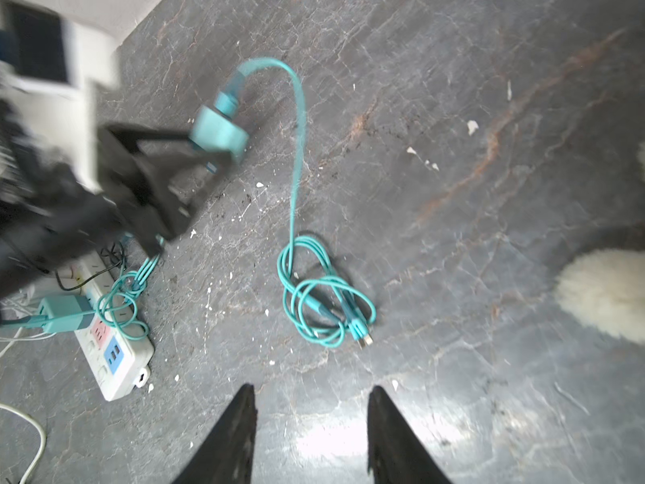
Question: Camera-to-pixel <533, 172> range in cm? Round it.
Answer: Roughly 20cm.

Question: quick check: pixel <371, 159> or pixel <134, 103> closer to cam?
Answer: The nearer one is pixel <371, 159>.

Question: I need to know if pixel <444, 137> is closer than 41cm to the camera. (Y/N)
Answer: Y

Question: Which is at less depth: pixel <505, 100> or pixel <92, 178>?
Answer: Closer: pixel <92, 178>

